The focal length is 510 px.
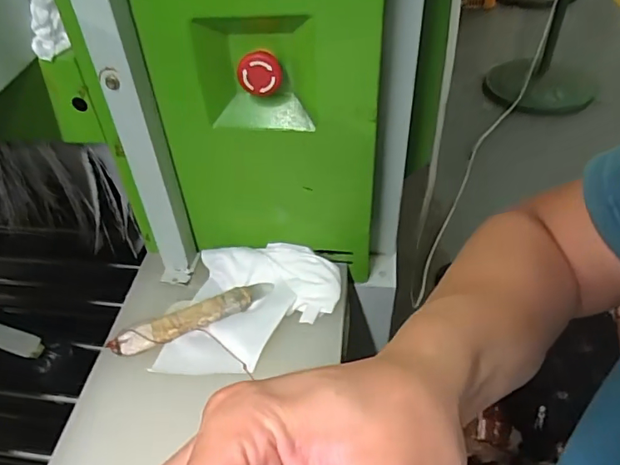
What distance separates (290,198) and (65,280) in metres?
0.318

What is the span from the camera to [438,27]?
50.0 cm

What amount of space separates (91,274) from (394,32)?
1.531 feet

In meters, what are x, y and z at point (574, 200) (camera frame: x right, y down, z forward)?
(0.183, -0.022, 0.375)

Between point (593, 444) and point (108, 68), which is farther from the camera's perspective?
point (108, 68)

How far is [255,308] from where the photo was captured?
52.2 cm

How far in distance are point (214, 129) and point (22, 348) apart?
0.314 metres

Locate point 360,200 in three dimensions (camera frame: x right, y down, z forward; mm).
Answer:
(50, -32, 527)

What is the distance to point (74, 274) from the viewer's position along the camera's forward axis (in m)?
0.639

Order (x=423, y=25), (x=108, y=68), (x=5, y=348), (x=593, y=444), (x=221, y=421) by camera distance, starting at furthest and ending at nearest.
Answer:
1. (x=5, y=348)
2. (x=423, y=25)
3. (x=108, y=68)
4. (x=593, y=444)
5. (x=221, y=421)

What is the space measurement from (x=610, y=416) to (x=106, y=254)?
571 mm

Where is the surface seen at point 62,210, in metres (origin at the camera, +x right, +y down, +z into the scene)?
(-0.293, -0.027, 0.584)

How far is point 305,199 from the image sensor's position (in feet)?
1.755

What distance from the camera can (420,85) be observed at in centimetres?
51.6

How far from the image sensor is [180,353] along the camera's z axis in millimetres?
490

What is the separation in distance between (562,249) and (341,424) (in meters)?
0.250

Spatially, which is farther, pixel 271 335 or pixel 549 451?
pixel 549 451

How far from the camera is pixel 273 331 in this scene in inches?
19.46

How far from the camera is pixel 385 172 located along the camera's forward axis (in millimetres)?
561

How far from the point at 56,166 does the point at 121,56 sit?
8.21 inches

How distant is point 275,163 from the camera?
0.504 meters

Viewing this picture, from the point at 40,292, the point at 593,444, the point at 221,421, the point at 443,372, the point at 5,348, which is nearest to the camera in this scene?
the point at 221,421

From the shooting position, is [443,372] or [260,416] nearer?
[260,416]
